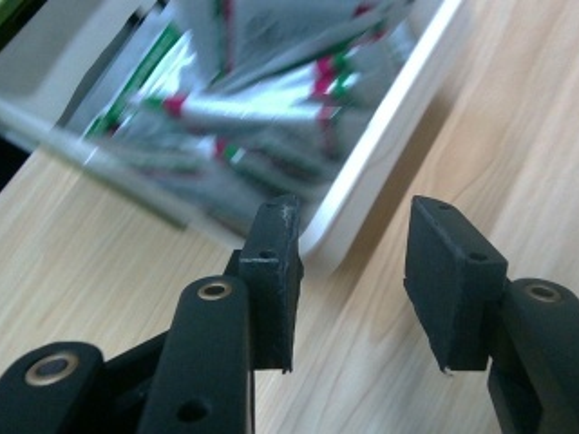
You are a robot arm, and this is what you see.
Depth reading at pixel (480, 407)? It's 11.9 cm away.
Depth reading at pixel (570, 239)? It's 12.8 cm away.
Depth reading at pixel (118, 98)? It's 18.6 cm away.
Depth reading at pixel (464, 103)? It's 17.9 cm away.
